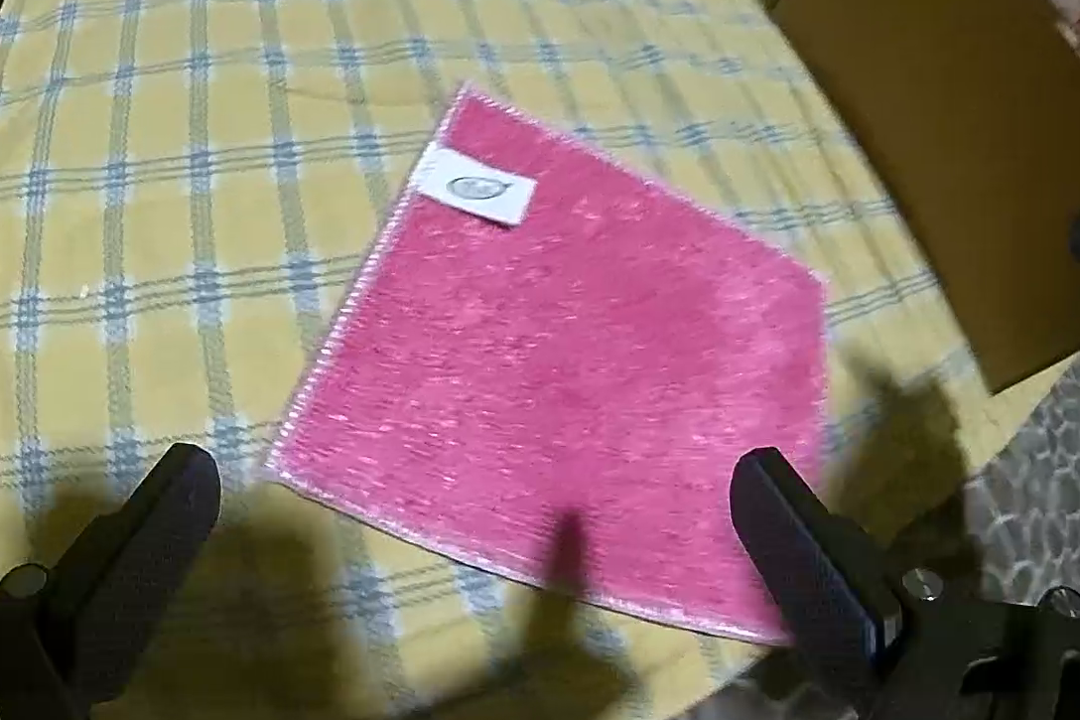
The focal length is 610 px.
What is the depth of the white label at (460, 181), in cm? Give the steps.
True size: about 3.9 cm
Opposite edges: (418, 166), (527, 206)
Apparent size = sqrt((527 - 418)^2 + (206 - 166)^2) = 116 px
Distance = focal length * true size / apparent size = 610 * 3.9 / 116 = 20.5 cm
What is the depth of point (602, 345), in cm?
18.9
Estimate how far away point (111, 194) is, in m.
0.170
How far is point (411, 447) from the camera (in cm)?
16.1
